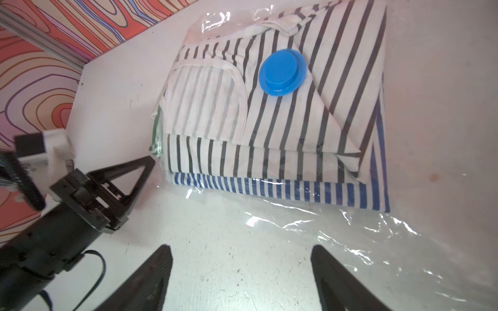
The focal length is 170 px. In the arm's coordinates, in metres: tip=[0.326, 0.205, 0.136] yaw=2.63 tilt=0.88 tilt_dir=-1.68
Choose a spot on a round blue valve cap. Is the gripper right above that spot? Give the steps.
Round blue valve cap: pixel (282, 72)
Where the gripper would land: (287, 236)
Gap right in the image ~ 0.019 m, ignoring height (the point only appears left of the landing spot because of the viewpoint)
Gap up in the image ~ 0.155 m
Image right, in the arm's axes = (cos(yaw), sin(yaw)) = (cos(2.63), sin(2.63)) = (-0.872, 0.490)
Image up, in the arm's axes = (-sin(yaw), cos(yaw)) = (-0.490, -0.872)
Move = gap right * image right + gap up * image up = 0.019 * (-0.872, 0.490) + 0.155 * (-0.490, -0.872) = (-0.093, -0.126) m
New position = tip + move = (0.326, 0.205) + (-0.093, -0.126) = (0.233, 0.079) m
Length of the move = sqrt((-0.093)**2 + (-0.126)**2) = 0.157 m
Lined up (within 0.02 m)? 0.157 >= 0.02, so no
